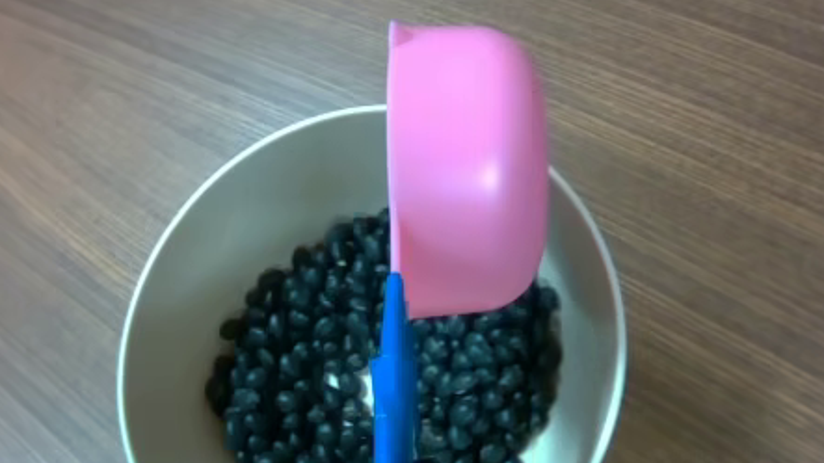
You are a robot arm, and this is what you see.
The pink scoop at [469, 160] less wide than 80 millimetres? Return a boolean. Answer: True
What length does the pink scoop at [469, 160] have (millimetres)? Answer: Probably 68 millimetres.
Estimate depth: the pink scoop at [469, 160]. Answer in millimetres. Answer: Around 129 millimetres.
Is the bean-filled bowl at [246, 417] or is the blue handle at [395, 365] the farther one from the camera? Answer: Looks like the bean-filled bowl.
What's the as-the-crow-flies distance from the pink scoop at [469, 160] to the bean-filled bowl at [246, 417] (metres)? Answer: Somewhere around 0.147 metres.
